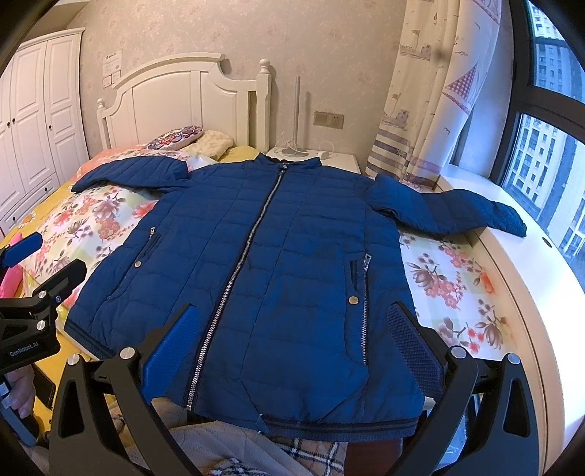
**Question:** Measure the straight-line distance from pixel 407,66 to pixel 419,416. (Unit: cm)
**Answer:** Approximately 118 centimeters

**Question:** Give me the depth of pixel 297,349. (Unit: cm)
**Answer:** Approximately 22 centimeters

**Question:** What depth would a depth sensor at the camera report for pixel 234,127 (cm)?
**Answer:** Approximately 126 centimeters

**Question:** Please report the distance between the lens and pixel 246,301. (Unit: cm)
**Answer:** Approximately 27 centimeters

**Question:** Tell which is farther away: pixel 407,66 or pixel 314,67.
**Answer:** Pixel 314,67

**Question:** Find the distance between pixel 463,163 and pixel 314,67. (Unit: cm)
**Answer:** Approximately 93 centimeters

